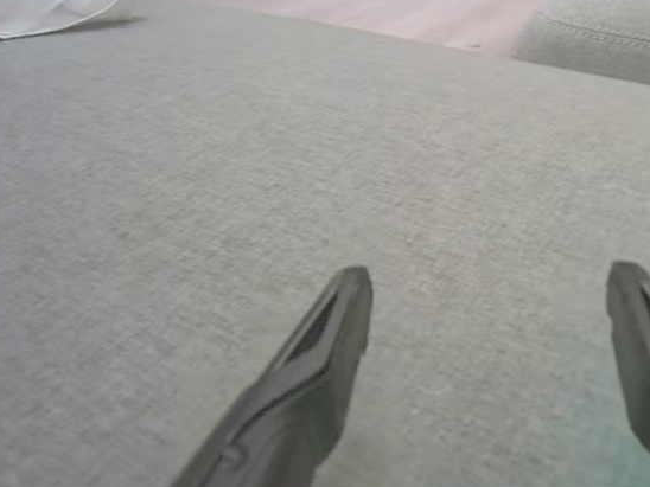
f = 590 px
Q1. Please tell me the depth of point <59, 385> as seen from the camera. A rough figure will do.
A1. 13 centimeters.

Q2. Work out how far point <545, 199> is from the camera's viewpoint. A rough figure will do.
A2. I'd say 16 centimeters.

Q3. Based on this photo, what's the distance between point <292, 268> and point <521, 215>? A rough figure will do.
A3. My estimate is 6 centimeters.

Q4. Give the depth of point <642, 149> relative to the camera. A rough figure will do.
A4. 18 centimeters, roughly.

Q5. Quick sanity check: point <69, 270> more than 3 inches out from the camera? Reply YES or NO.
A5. YES

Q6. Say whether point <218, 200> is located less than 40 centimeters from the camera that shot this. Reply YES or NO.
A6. YES

